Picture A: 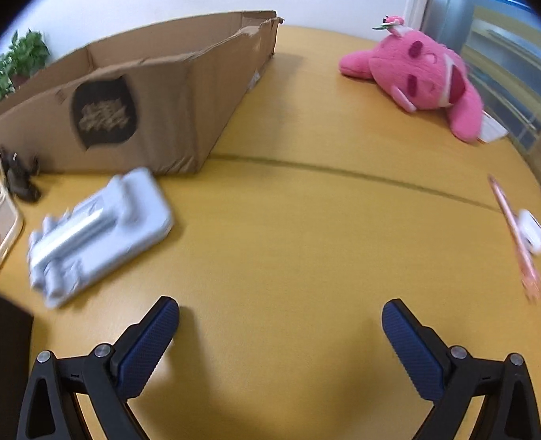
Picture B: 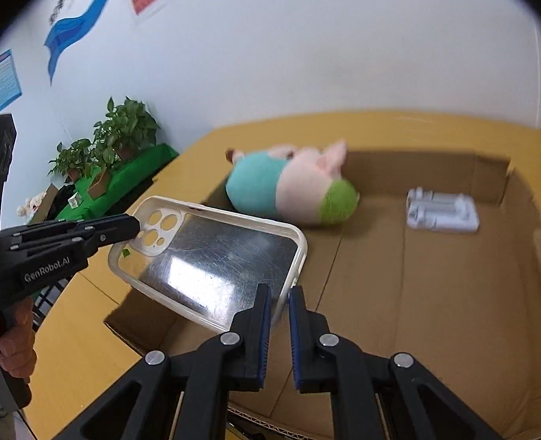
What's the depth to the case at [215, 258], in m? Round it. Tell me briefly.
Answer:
0.16 metres, roughly.
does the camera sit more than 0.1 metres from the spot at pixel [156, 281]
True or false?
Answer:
true
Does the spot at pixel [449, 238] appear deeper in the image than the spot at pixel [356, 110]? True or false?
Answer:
false
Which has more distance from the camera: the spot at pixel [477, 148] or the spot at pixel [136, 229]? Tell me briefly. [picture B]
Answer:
That's the spot at pixel [477, 148].
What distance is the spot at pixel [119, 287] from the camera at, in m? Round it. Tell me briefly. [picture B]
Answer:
Its depth is about 0.37 metres.
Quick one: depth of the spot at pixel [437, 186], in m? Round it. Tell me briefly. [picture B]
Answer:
Approximately 0.30 metres.
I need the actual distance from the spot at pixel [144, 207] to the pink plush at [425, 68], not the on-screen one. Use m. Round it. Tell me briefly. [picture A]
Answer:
0.33 metres
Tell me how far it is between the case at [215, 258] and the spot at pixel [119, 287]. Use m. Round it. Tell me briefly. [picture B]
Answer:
I get 0.34 metres.
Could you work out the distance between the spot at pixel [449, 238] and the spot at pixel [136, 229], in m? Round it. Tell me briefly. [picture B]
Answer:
The distance is about 0.35 metres.
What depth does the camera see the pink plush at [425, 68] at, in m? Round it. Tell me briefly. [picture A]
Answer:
Its depth is about 0.21 metres.
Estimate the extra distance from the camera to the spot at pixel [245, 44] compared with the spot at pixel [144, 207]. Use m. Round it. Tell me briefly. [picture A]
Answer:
0.04 metres farther.
